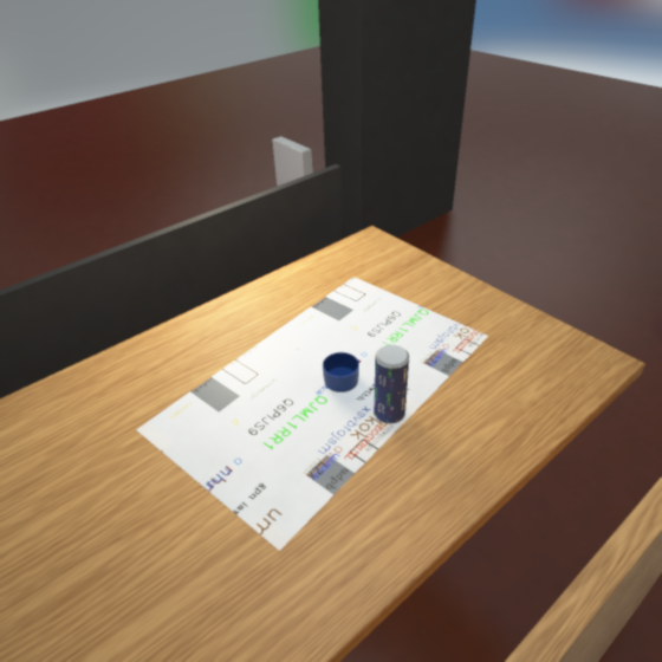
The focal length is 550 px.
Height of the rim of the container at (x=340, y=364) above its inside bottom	3 centimetres
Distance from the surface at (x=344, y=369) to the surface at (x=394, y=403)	16 centimetres
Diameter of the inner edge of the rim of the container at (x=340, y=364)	6 centimetres
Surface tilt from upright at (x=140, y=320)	0 deg
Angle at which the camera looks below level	39 deg
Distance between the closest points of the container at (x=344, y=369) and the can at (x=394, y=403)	6 centimetres
